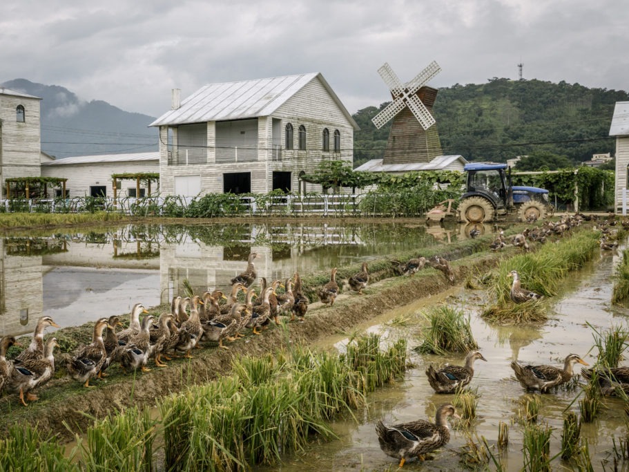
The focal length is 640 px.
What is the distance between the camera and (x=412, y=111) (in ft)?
153

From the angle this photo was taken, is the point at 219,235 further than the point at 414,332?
Yes

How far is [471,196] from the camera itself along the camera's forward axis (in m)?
29.5

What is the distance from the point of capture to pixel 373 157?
6184 cm

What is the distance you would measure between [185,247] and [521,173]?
2497 centimetres

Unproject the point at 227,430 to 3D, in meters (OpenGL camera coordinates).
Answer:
(-0.64, -1.43, -4.68)

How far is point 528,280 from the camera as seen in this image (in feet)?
37.2

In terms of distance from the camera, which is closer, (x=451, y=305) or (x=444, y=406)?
(x=444, y=406)

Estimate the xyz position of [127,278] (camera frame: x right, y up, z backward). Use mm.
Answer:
(-4089, -935, -13916)

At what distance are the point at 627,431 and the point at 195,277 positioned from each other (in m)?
9.86

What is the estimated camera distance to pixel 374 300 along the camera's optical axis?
10687 mm

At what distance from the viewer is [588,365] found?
6.60 meters

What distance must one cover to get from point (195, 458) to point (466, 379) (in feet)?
9.82

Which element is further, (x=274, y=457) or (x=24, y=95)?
(x=24, y=95)

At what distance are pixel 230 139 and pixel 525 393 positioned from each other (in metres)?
37.0

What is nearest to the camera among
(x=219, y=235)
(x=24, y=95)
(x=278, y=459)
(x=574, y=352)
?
(x=278, y=459)

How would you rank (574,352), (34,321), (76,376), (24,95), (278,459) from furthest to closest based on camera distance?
1. (24,95)
2. (34,321)
3. (574,352)
4. (76,376)
5. (278,459)

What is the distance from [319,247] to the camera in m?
20.1

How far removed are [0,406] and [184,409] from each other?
1932 mm

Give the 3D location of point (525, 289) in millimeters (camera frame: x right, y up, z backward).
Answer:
(3487, -889, -10506)

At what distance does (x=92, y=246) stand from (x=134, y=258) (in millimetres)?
4414

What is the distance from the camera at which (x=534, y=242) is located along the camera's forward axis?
18.9 meters

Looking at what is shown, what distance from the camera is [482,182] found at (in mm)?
31089
